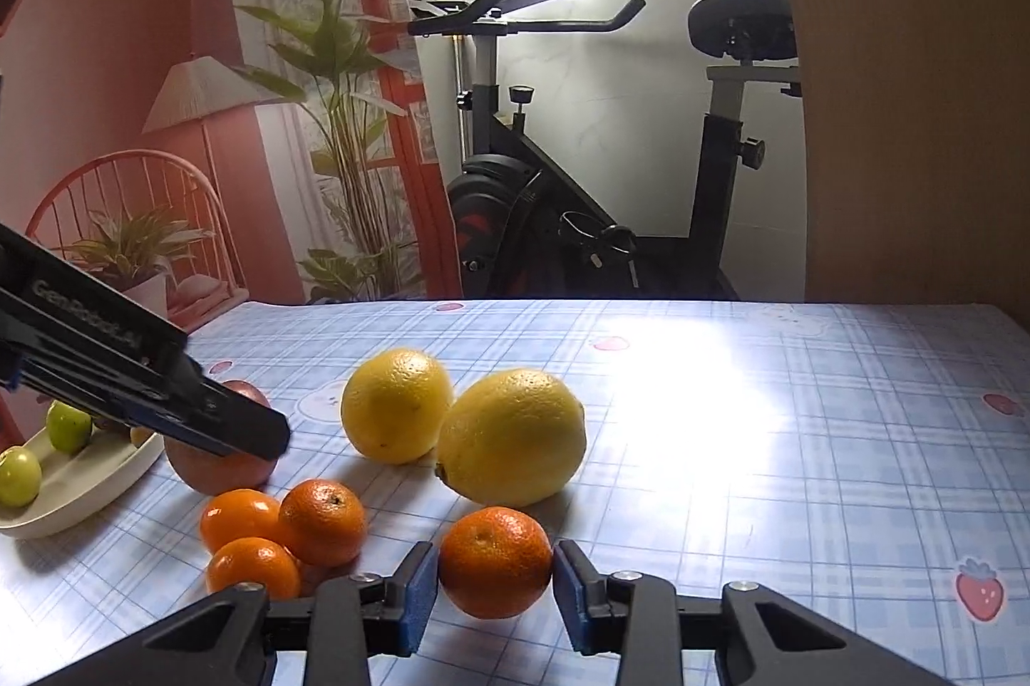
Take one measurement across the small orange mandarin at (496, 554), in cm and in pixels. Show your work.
True span ≈ 3.0 cm
Opposite edges: (496, 506), (496, 619)
Span in pixels = 619 − 506 = 113 px
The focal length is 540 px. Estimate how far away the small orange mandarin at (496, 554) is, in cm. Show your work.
Distance = focal length × true span ÷ span in pixels = 540 × 3.0 ÷ 113 = 14.3 cm
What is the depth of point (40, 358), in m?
0.12
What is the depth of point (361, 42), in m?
0.90
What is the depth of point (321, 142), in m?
0.93
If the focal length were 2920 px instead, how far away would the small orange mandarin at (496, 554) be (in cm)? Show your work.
Distance = focal length × true span ÷ span in pixels = 2920 × 3.0 ÷ 113 = 77.5 cm
